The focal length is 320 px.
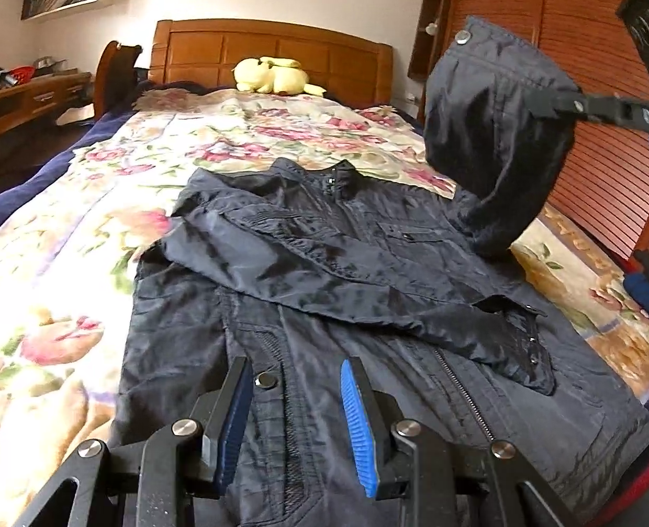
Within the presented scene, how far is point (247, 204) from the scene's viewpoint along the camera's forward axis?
0.40 meters

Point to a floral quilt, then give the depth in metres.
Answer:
[43, 261], 0.287 metres

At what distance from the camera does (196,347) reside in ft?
0.76

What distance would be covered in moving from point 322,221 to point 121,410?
368 mm

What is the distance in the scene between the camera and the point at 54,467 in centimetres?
11.0

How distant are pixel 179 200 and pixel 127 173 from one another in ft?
0.93

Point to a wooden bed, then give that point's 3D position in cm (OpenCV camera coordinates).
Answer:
(273,48), at (-26.2, -124.6, 155.0)

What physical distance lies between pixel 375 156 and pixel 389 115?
940mm

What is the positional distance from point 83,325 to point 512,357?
402mm

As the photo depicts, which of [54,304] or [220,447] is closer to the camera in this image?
[220,447]

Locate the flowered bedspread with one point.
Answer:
(17, 333)

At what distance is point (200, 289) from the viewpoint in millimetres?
292

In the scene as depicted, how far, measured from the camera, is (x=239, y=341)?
0.25m

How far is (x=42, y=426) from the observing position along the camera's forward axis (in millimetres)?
131

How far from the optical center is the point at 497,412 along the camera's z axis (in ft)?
0.69

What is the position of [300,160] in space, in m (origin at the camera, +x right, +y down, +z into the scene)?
(-0.055, -0.244, 0.742)

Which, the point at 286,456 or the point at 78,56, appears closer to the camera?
the point at 286,456

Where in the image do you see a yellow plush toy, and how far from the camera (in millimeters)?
(276, 74), 1427 millimeters

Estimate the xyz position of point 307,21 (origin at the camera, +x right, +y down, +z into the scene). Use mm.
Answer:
(-67, -1478, 1566)

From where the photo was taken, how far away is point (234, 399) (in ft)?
0.28
